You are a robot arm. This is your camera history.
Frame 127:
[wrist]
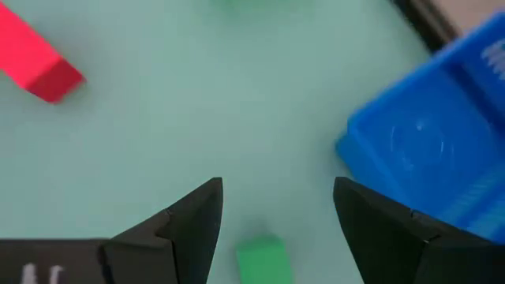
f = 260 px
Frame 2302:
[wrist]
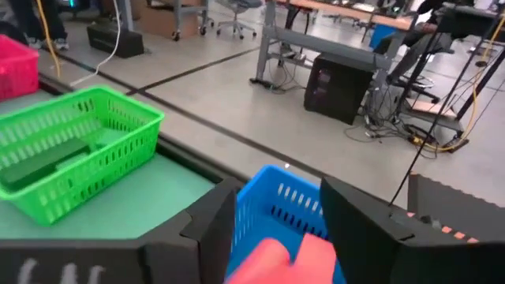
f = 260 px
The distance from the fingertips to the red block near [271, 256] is 4 in.
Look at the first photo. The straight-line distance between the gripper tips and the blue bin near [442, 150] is 6 in.
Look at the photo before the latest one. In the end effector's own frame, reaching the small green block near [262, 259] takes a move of 0 in left, 2 in down and 0 in forward.
